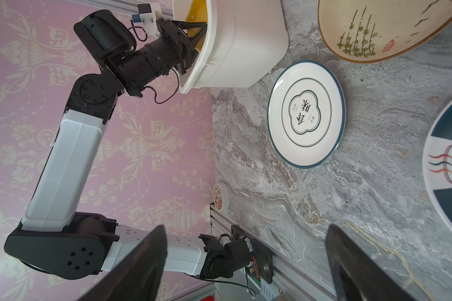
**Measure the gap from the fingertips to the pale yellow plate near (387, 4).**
About 297 millimetres

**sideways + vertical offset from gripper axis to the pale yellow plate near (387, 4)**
176 millimetres to the right, then 110 millimetres up

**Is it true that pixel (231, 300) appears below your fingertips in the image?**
Yes

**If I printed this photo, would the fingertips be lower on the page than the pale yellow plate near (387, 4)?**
Yes

